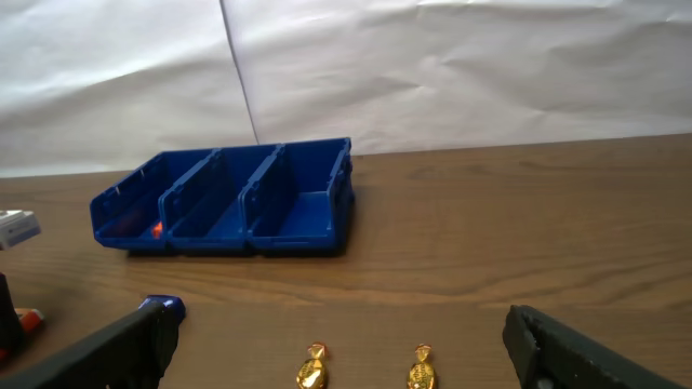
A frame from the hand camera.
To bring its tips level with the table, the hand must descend eighteen centimetres.
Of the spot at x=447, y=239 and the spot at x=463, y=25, the spot at x=447, y=239 is lower.
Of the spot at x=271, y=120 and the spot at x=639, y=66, the spot at x=271, y=120 is lower.
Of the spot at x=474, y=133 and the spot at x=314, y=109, the spot at x=314, y=109 is higher.
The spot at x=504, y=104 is seven centimetres above the table.
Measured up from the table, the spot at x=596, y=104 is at six centimetres.
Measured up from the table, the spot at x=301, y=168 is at four centimetres.
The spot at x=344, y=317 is zero centimetres above the table.
